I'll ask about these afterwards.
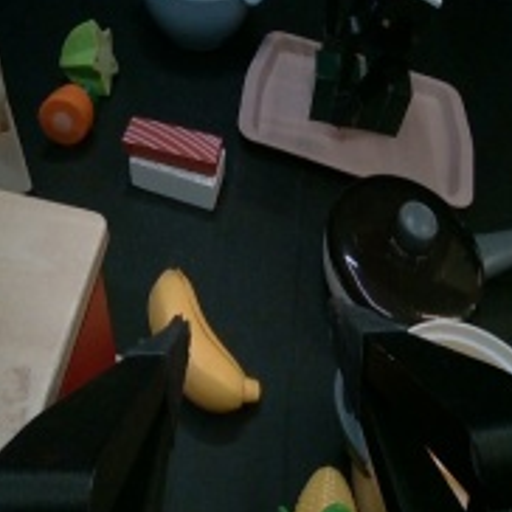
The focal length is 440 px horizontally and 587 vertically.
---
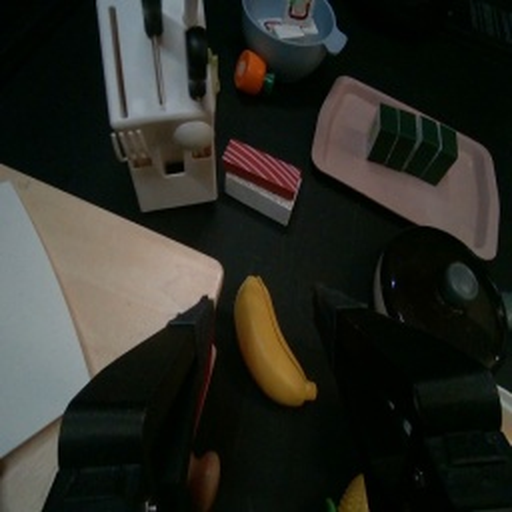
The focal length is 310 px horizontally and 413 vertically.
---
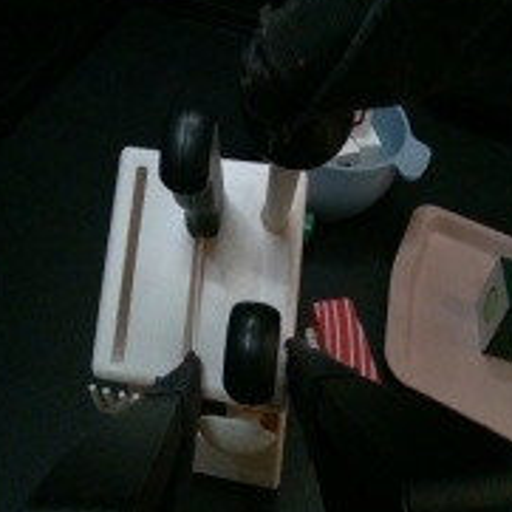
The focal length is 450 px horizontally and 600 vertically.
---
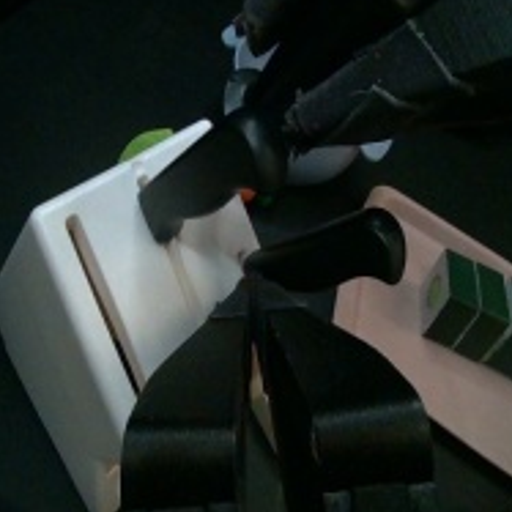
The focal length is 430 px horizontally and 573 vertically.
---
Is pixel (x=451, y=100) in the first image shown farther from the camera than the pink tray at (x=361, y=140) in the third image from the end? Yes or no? yes
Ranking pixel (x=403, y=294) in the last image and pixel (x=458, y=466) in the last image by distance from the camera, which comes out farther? pixel (x=403, y=294) in the last image
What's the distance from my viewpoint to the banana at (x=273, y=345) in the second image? about 0.239 metres
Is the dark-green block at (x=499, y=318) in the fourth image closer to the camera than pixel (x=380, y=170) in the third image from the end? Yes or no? yes
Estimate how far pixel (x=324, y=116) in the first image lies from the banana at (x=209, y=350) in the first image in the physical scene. about 0.239 metres
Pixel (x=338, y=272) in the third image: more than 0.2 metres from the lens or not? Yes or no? yes
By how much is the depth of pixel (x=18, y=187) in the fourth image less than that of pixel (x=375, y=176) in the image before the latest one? 0.047 metres
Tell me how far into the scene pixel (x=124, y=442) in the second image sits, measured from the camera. about 0.068 metres
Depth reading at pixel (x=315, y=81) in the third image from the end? about 0.433 metres
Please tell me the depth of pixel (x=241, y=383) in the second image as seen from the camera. about 0.256 metres
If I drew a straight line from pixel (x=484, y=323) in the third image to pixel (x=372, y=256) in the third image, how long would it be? about 0.089 metres
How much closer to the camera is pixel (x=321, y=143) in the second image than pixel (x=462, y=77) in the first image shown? 0.139 metres
